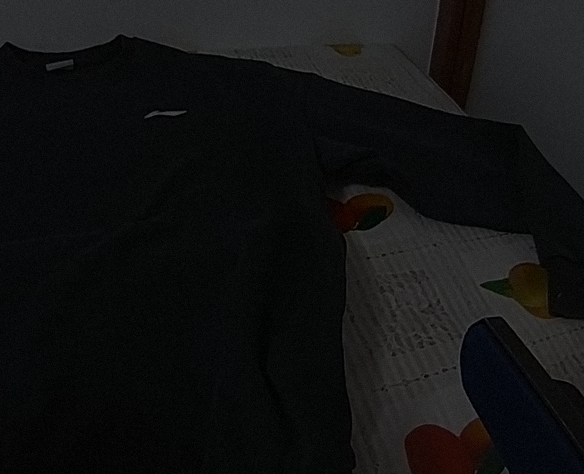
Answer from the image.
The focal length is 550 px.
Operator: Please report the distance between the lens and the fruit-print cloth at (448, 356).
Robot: ~38.2 cm
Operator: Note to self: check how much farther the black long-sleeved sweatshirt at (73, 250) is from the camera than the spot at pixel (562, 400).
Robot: ~32.3 cm
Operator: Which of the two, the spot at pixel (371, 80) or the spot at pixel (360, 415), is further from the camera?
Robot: the spot at pixel (371, 80)
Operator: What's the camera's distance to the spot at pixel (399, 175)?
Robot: ~50.1 cm
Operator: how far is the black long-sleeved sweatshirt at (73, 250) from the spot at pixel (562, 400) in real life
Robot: ~39.0 cm
